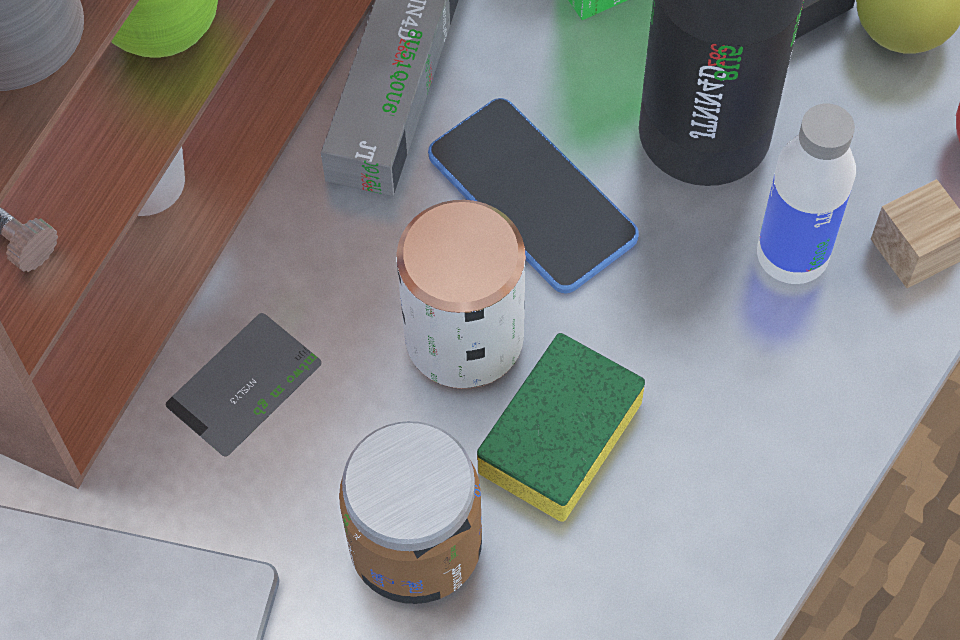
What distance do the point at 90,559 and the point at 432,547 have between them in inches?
8.46

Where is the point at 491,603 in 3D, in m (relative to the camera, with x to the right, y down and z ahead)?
(0.007, 0.165, 1.098)

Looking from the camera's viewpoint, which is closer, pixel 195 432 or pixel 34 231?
pixel 34 231

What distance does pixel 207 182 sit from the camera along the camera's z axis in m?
1.225

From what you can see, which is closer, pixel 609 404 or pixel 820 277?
pixel 609 404

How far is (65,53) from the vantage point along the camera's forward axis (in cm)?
92.8

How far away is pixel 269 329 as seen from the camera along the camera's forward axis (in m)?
1.181

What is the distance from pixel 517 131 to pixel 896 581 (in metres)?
0.718

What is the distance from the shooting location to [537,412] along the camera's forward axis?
1119 mm

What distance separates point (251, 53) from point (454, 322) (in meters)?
0.299

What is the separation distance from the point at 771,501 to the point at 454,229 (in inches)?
9.87

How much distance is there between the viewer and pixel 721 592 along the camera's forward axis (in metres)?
1.100

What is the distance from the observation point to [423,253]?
1080 millimetres

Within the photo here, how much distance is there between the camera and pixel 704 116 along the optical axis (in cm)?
115.6

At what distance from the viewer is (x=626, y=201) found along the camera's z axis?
1.222 m

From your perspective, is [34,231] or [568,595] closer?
[34,231]

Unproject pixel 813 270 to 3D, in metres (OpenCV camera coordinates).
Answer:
(0.209, -0.031, 1.180)

